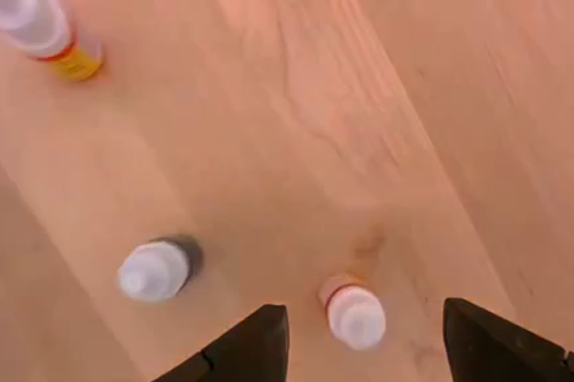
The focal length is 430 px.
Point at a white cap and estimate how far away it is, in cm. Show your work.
Location: (154, 271)
Edges: (130, 296), (179, 247)
Span in the image = √((179 - 130)² + (296 - 247)²) = 69 px
Real span ≈ 2.0 cm
Depth = focal length · real span / span in the image = 430 · 2.0 / 69 = 12.5 cm
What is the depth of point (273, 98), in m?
0.16
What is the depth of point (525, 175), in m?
0.17
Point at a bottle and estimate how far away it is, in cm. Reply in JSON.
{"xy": [39, 28], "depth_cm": 11.2}
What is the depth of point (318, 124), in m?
0.16
